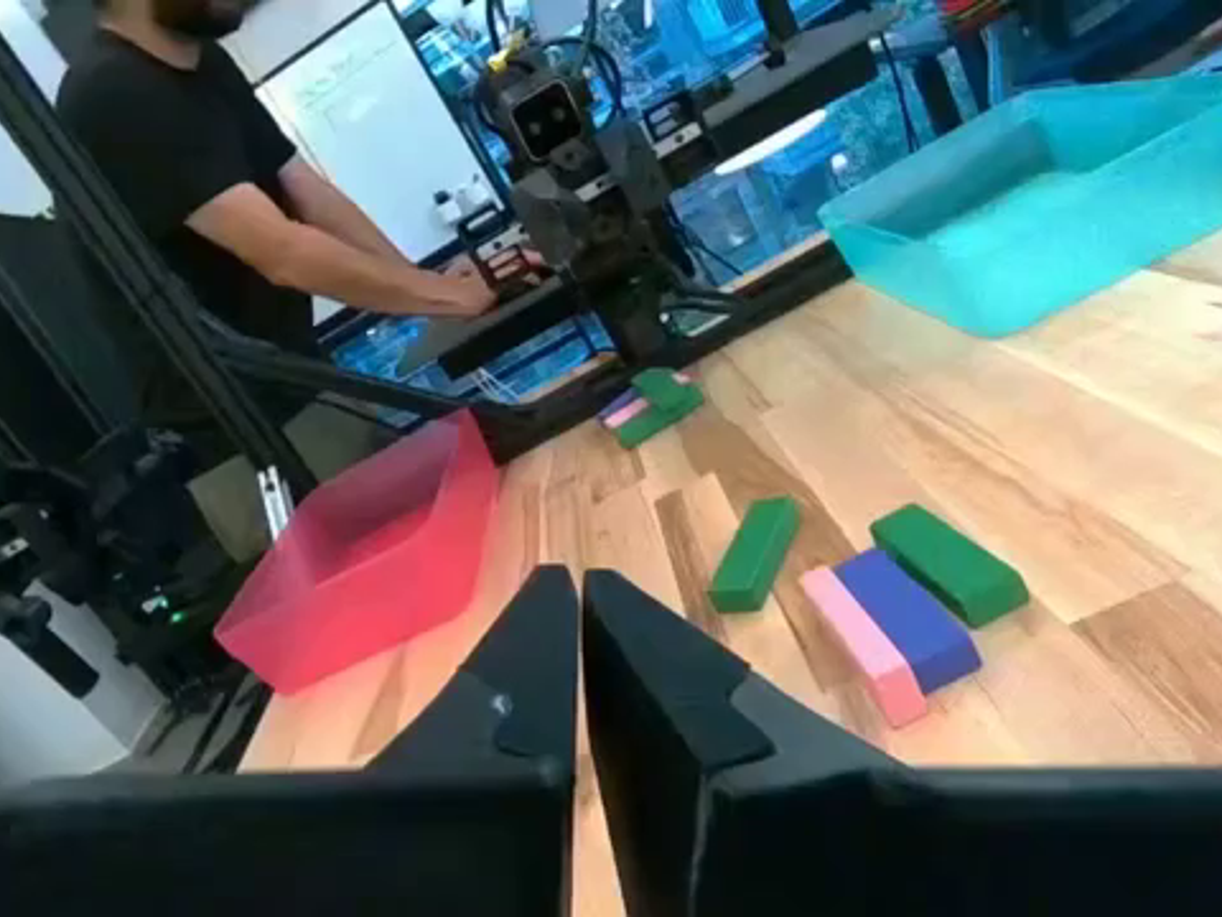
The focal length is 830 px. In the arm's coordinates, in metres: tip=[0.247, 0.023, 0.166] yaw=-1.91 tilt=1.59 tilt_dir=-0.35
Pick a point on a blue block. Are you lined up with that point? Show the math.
Blue block: at (910, 612)
Where the gripper would land, going straight down: below the image
Offset right in the image ≈ 0.069 m
Offset up in the image ≈ 0.186 m
Image right, in the arm's axes = (cos(yaw), sin(yaw)) = (cos(-1.91), sin(-1.91)) = (-0.333, -0.943)
Image up, in the arm's axes = (-sin(yaw), cos(yaw)) = (0.943, -0.333)
Move = offset right × image right + offset up × image up = 0.069 × (-0.333, -0.943) + 0.186 × (0.943, -0.333) = (0.152, -0.127) m
New position = tip + move = (0.247, 0.023) + (0.152, -0.127) = (0.399, -0.104) m
Distance to move = √(0.152² + (-0.127)²) = 0.198 m
Lined up (within 0.02 m)? 0.198 ≥ 0.02, so no
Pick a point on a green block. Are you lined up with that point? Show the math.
Green block: at (961, 571)
Where the gripper would land, going straight down: below the image
Offset right in the image ≈ 0.096 m
Offset up in the image ≈ 0.195 m
Image right, in the arm's axes = (cos(yaw), sin(yaw)) = (cos(-1.91), sin(-1.91)) = (-0.333, -0.943)
Image up, in the arm's axes = (-sin(yaw), cos(yaw)) = (0.943, -0.333)
Move = offset right × image right + offset up × image up = 0.096 × (-0.333, -0.943) + 0.195 × (0.943, -0.333) = (0.152, -0.155) m
New position = tip + move = (0.247, 0.023) + (0.152, -0.155) = (0.399, -0.132) m
Distance to move = √(0.152² + (-0.155)²) = 0.217 m
Lined up (within 0.02 m)? 0.217 ≥ 0.02, so no
